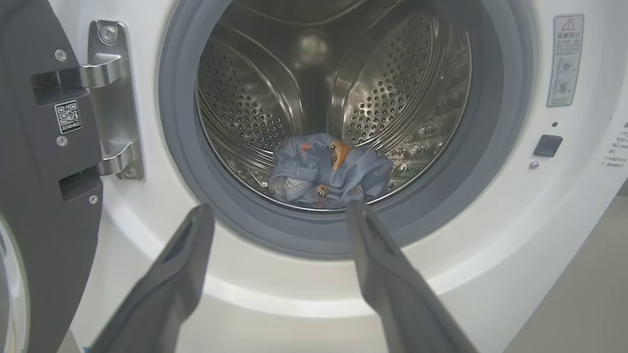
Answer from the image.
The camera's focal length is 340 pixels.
[INFO] closer one (the clothes at (331, 170), the point at (93, 131)): the point at (93, 131)
[INFO] est. distance the clothes at (331, 170) to the point at (93, 131): 27 centimetres
[INFO] viewer distance to the point at (237, 42): 53 centimetres
[INFO] closer to viewer the point at (521, 291) vs the point at (248, 43): the point at (521, 291)
